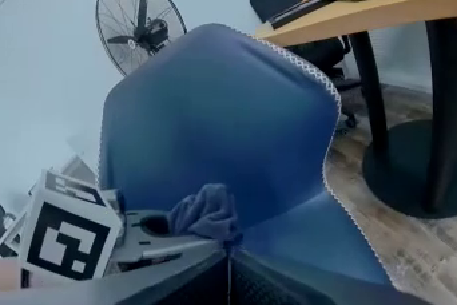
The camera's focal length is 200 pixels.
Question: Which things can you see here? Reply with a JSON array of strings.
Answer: ["blue chair", "crumpled cloth", "fan", "cube with black and white markers", "table", "black office chair", "wooden-look floor", "gripper"]

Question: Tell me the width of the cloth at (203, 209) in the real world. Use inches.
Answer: 2.2 in

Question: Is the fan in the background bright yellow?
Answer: No, the fan is black.

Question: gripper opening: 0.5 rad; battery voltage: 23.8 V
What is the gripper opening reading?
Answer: The gripper opening reads 0.5 rad.

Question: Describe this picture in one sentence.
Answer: A gripper points towards a blue chair with a crumpled cloth on it, with a fan, a table and a marker cube nearby.

